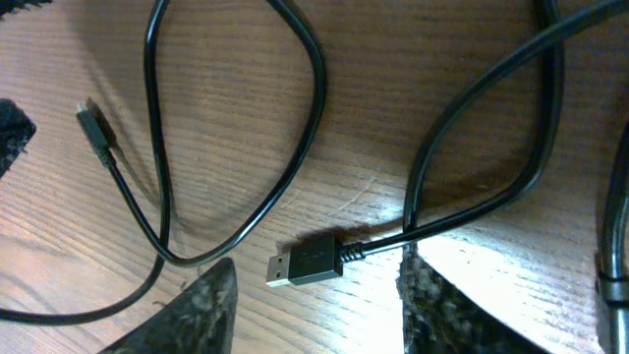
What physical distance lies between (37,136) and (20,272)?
14.0cm

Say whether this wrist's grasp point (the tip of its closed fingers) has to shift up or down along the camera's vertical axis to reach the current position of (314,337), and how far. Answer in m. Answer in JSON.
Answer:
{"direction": "down", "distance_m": 0.040}

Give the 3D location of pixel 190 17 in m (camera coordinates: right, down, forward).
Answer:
(-0.052, -0.067, 0.135)

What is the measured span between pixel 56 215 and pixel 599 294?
29.2cm

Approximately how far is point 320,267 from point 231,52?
0.306ft

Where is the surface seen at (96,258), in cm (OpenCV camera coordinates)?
(-14.3, 5.5, 21.0)

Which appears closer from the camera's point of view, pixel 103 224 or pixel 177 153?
pixel 177 153

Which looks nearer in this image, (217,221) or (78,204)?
(217,221)

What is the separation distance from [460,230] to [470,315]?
52 mm

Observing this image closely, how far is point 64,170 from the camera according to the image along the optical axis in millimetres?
201

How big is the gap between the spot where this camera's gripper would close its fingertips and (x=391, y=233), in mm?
41

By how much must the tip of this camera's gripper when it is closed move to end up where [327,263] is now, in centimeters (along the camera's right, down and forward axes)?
(0.6, -0.2, 2.6)

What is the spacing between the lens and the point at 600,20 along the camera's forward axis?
0.079 m

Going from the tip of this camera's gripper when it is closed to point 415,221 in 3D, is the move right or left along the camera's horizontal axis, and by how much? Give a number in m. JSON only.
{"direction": "right", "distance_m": 0.037}

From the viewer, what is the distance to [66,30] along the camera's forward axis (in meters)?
0.169

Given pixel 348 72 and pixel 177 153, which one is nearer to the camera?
pixel 348 72

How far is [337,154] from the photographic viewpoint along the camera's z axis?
12.1cm

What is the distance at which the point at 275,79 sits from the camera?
0.409 ft

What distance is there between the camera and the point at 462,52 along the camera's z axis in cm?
9.6

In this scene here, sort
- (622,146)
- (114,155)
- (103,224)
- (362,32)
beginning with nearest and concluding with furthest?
(622,146), (362,32), (114,155), (103,224)

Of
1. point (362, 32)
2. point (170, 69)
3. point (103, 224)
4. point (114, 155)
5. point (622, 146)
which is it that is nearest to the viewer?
point (622, 146)

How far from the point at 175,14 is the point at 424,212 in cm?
13.2

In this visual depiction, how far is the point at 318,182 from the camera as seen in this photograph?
12.7cm

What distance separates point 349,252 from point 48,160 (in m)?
0.208

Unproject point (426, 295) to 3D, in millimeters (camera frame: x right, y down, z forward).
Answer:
(27, 29, 76)

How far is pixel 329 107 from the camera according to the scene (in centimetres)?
11.8

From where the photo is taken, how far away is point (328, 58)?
4.49 inches
